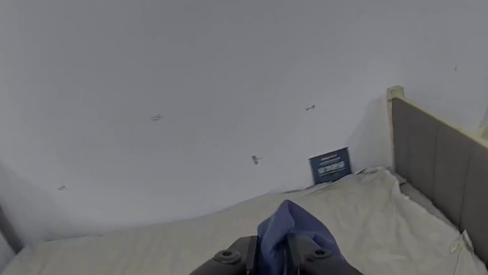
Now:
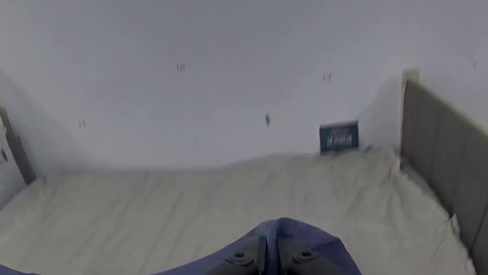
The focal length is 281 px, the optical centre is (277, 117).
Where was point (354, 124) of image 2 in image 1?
[344, 150]
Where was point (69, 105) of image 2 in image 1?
[45, 168]
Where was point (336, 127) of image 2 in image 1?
[325, 156]
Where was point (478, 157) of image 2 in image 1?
[483, 173]
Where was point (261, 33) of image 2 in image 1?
[236, 71]
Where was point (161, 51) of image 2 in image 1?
[134, 102]
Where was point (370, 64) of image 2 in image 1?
[352, 86]
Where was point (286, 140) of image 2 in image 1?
[277, 177]
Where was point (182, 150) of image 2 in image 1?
[170, 202]
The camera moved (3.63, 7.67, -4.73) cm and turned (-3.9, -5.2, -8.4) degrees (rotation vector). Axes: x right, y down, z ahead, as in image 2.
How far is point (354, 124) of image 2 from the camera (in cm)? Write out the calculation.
Match in image 1: (344, 150)
Lens distortion: small
With the camera's turn undone = (344, 150) rotated by (3.9, 5.2, 8.4) degrees = (367, 143)
Shift in y = 143 - 124 = 19 px
Pixels from centre = 143 - 117 = 26 px
Depth = (focal length * move down - pixels from centre * move ahead) / shift = (281 * 7.67 - 26 * (-4.73)) / 19 = (2155.27 - (-122.98)) / 19 = 2278.25 / 19 = 119.9 cm
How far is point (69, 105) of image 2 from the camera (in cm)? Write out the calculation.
Match in image 1: (45, 168)
Lens distortion: too large to triangulate
Depth by eye ≈ 121.5 cm
